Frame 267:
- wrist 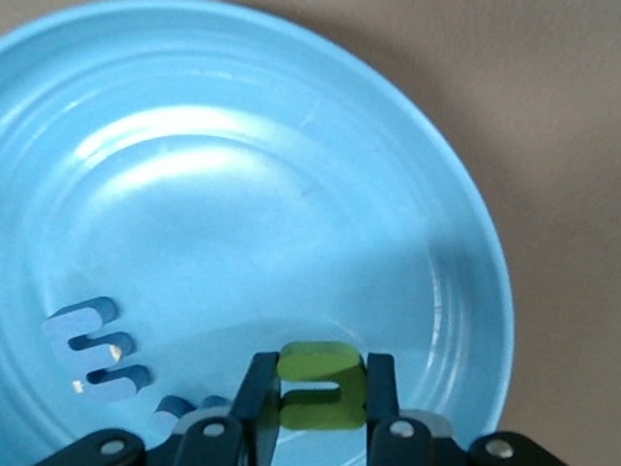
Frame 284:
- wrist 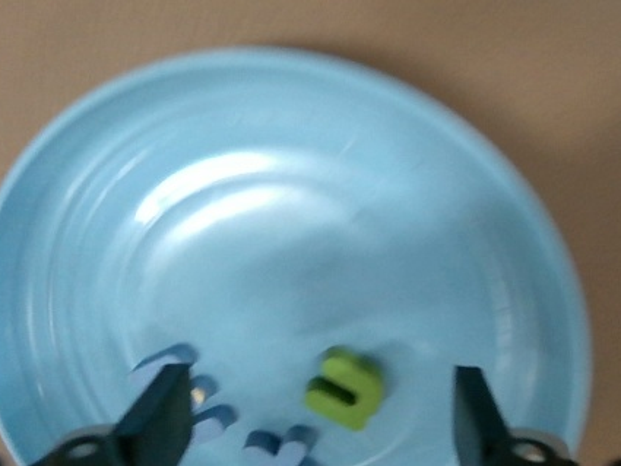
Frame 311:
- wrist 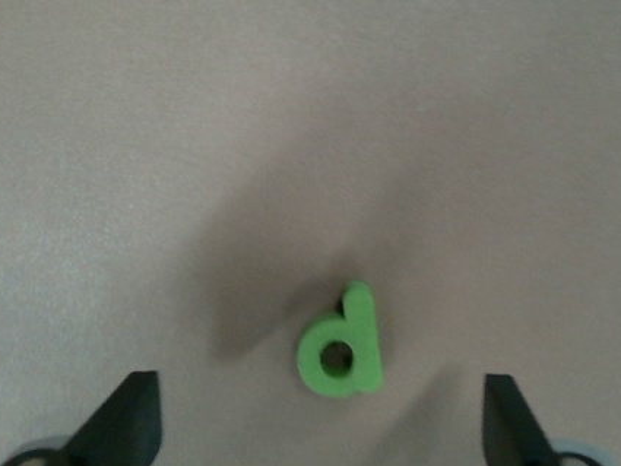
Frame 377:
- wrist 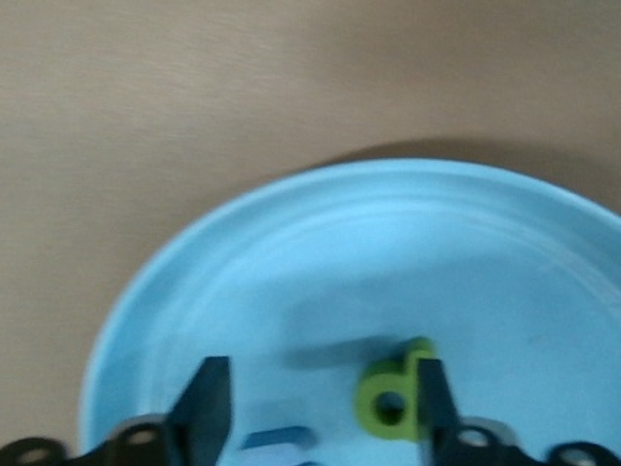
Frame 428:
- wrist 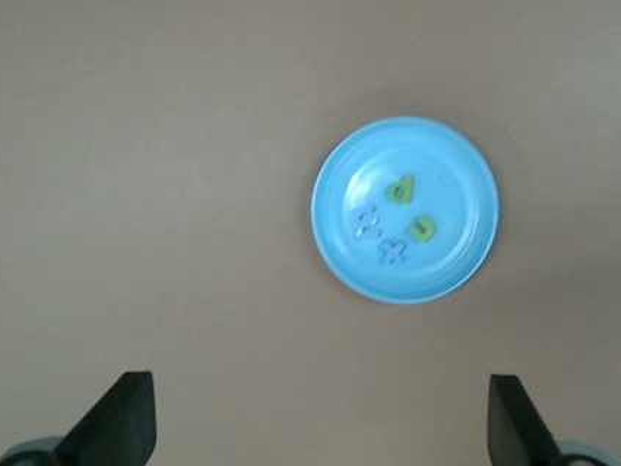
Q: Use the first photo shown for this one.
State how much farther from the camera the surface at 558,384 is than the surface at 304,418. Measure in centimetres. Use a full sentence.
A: The range offset of the surface at 558,384 beyond the surface at 304,418 is 4.9 cm.
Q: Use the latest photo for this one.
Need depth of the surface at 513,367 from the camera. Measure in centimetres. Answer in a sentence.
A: The distance from the camera to the surface at 513,367 comes out to 62.8 cm.
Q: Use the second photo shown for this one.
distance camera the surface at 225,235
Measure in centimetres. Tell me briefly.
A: The surface at 225,235 sits 19.7 cm from the camera.
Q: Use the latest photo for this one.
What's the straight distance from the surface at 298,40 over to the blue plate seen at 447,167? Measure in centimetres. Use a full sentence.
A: From the surface at 298,40 to the blue plate seen at 447,167 it is 22.0 cm.
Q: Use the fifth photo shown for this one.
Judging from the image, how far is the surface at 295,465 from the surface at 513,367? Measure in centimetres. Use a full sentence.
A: Measured point to point, the surface at 295,465 and the surface at 513,367 are 27.2 cm apart.
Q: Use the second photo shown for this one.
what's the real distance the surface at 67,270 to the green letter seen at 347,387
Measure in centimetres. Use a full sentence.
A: From the surface at 67,270 to the green letter seen at 347,387 it is 10.6 cm.
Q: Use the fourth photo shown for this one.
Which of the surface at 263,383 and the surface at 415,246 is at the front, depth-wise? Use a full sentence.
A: Looking at the surface at 263,383 and the surface at 415,246, the camera sits closer to the surface at 415,246.
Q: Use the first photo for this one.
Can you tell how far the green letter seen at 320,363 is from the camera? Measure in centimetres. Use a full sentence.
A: The green letter seen at 320,363 sits 14.5 cm from the camera.
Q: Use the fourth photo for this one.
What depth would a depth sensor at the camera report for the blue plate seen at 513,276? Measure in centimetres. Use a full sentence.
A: By my estimate, the blue plate seen at 513,276 is 16.4 cm from the camera.
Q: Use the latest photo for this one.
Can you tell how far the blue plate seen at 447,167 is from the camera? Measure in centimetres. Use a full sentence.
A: The range from the camera to the blue plate seen at 447,167 is 61.1 cm.
